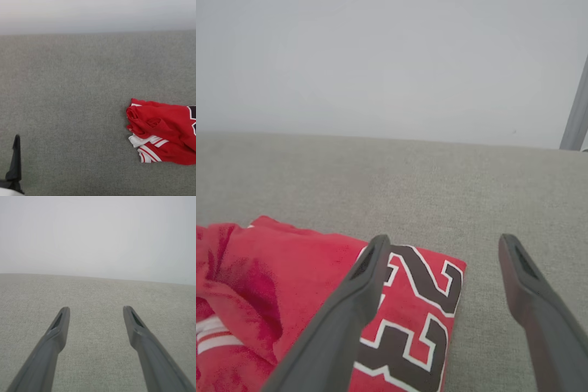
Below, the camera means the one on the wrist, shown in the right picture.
Prompt: Is the garment near (253, 289) less than 300 mm away from where the picture was taken? True or false?
Response: true

Prompt: how about the point at (447, 189), is it farther than 500 mm from the camera
True or false?
Response: false

Prompt: Is the gap between the camera and the point at (255, 79) smaller than 500 mm? True or false?
Response: false

